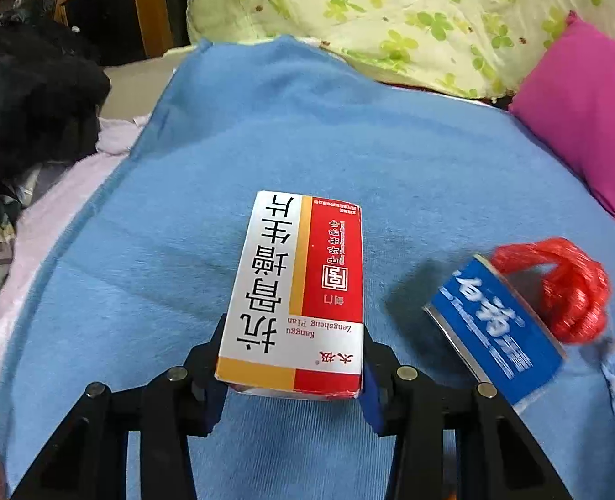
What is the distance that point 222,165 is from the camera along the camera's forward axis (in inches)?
10.57

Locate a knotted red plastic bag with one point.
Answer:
(563, 287)

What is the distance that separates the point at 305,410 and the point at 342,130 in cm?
29.9

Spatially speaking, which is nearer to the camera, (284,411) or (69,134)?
(284,411)

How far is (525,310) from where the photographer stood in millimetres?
120

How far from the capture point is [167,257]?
191 mm

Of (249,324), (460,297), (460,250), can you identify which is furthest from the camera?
(460,250)

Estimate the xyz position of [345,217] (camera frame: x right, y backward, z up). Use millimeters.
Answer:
(16, -120, 14)

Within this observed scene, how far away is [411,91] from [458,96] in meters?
0.187

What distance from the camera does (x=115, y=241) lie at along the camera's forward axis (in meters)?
0.202

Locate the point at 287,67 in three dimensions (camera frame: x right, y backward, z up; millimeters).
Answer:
(-26, -365, 279)

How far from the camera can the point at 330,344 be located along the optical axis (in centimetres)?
8.9

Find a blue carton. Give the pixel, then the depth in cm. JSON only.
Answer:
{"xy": [498, 328], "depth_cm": 11.9}

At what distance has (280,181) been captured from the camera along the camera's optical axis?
249mm

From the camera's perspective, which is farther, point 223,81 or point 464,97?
point 464,97

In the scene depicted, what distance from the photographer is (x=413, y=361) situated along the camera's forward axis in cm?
14.6

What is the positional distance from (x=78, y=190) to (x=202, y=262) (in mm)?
249

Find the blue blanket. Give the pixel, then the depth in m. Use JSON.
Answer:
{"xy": [242, 141], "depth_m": 0.302}

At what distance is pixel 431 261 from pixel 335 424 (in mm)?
129

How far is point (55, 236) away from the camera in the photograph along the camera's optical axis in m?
0.207
